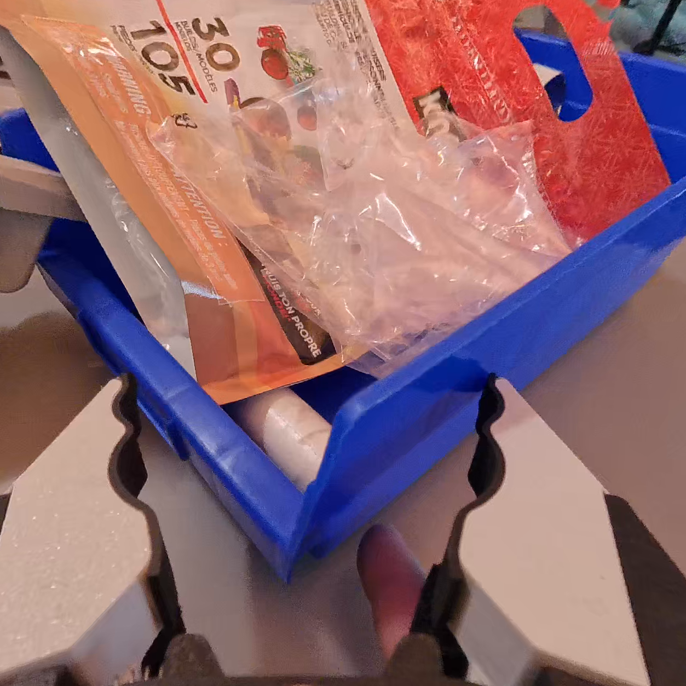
- the grey tabletop located at (636, 396) z-depth: 24.5 cm
- the white roll located at (289, 439) z-depth: 15.0 cm
- the printed orange-and-red bag located at (493, 73) z-depth: 28.0 cm
- the spot at pixel (255, 390) z-depth: 16.1 cm
- the spot at pixel (285, 557) z-depth: 11.6 cm
- the spot at pixel (678, 457) z-depth: 21.9 cm
- the spot at pixel (298, 637) to the spot at pixel (537, 673) depth separation: 8.9 cm
- the spot at pixel (575, 640) range from camera: 5.8 cm
